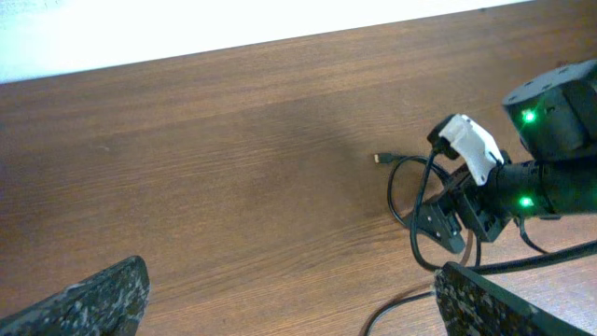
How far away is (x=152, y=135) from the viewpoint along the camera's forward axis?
0.49 m

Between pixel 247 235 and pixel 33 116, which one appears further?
pixel 33 116

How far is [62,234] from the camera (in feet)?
1.36

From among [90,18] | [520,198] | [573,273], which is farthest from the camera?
[90,18]

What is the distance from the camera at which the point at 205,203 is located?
44.3cm

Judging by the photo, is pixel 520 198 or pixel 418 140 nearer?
pixel 520 198

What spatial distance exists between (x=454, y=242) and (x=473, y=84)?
36.8 cm

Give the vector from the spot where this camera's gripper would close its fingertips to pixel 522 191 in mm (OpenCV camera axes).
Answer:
(214, -12, 190)

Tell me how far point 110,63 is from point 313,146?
39.7 cm

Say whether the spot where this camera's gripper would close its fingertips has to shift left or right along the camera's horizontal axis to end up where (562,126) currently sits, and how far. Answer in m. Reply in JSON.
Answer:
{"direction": "right", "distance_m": 0.208}

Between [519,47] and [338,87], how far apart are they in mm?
398

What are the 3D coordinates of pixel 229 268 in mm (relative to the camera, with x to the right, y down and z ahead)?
(-94, 133, 404)

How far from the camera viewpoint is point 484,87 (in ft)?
1.84

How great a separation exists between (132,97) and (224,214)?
0.890 ft

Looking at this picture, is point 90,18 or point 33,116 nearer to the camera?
point 90,18

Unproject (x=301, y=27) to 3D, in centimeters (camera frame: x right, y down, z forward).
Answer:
(0.5, -27.1, 58.1)

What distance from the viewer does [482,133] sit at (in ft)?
1.09

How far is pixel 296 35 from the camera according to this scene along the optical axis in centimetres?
59.3

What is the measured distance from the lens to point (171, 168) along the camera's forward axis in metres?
0.46

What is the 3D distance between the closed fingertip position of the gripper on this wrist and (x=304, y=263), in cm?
33.0

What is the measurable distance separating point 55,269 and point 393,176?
0.49 metres

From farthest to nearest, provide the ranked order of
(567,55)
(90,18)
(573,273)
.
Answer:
1. (567,55)
2. (90,18)
3. (573,273)

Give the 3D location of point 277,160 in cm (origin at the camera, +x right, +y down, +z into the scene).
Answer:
(-3.4, -1.4, 47.7)

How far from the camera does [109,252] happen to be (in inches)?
15.99

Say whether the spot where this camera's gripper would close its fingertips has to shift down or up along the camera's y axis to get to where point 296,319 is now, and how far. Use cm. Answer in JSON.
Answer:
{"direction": "down", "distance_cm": 15.7}

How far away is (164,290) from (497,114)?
60.4 centimetres

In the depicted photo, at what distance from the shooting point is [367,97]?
0.54 m
